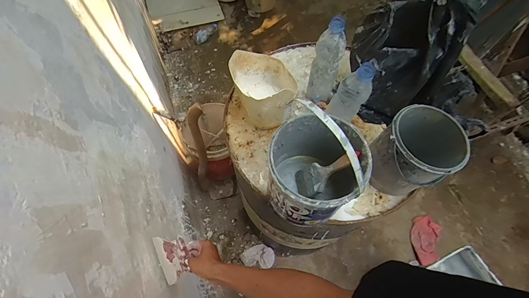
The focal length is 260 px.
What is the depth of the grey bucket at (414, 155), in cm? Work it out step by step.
Opposite edges: (370, 149), (471, 149)
Actual size ≈ 22.4 cm
Apparent size = 471 - 370 = 101 px
Distance = focal length * actual size / apparent size = 260 * 22.4 / 101 = 57.7 cm
